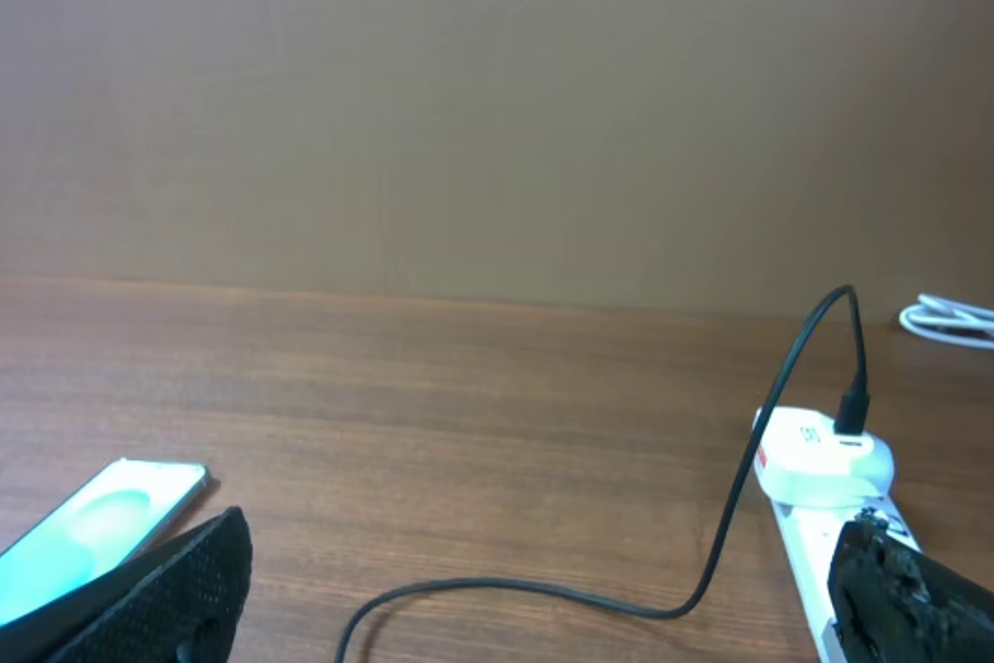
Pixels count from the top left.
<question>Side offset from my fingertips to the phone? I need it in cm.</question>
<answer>24.5 to the left</answer>
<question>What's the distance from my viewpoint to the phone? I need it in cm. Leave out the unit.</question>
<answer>33.8</answer>
